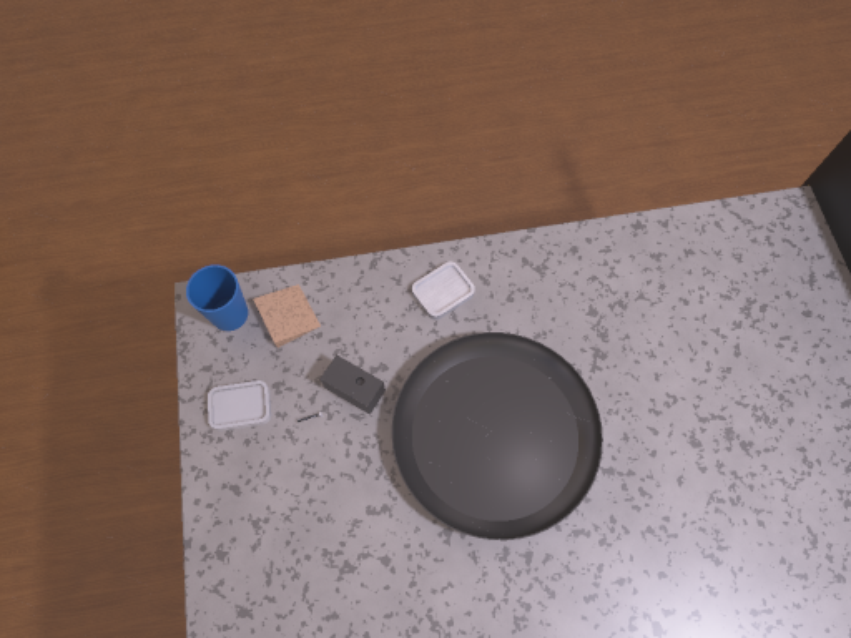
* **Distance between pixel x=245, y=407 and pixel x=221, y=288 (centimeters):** 16.0 cm
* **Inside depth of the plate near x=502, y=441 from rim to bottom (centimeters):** 2.5 cm
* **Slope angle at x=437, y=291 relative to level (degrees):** 0 deg
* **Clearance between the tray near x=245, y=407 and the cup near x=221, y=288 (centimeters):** 7.6 cm
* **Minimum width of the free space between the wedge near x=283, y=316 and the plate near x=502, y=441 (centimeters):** 14.4 cm
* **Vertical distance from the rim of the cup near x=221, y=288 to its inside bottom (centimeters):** 7.8 cm
